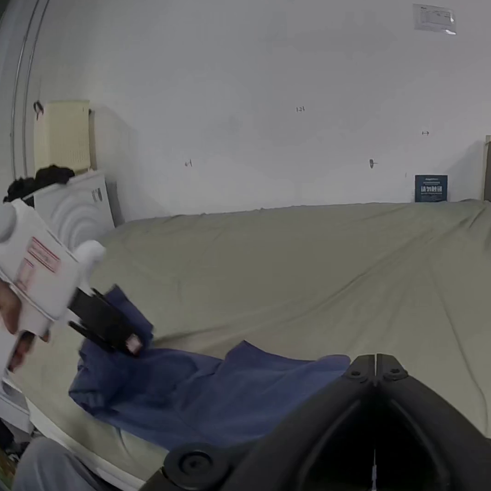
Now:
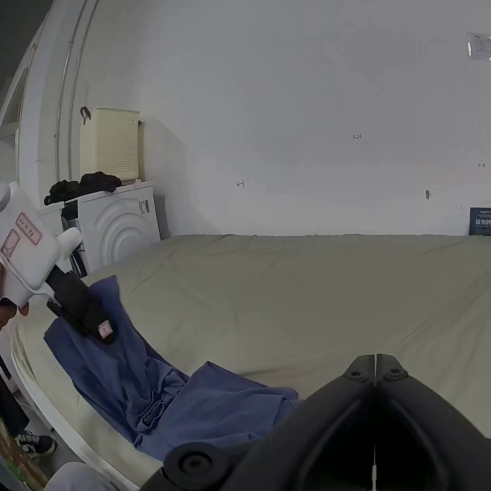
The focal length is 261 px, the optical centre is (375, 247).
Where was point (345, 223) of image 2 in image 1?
[292, 196]
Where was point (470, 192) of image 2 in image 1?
[414, 160]
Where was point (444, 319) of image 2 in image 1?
[375, 276]
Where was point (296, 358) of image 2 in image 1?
[230, 319]
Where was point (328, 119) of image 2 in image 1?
[272, 94]
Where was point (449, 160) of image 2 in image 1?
[392, 129]
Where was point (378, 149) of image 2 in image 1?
[321, 121]
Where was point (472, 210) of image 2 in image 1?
[417, 178]
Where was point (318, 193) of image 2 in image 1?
[264, 167]
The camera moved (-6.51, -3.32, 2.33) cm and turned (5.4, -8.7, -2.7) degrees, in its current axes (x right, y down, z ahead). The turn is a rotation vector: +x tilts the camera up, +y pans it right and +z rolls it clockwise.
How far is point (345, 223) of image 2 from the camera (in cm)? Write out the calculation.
Match in image 1: (292, 196)
Lens distortion: small
Corrected for the turn = (292, 196) rotated by (-5.4, 8.7, 2.7) degrees = (337, 220)
Disparity in x = 337 − 345 = -8 px, too small to triangulate
Depth ≈ 129.9 cm
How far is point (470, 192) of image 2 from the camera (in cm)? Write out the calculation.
Match in image 1: (414, 160)
Lens distortion: too large to triangulate
Depth ≈ 122.6 cm
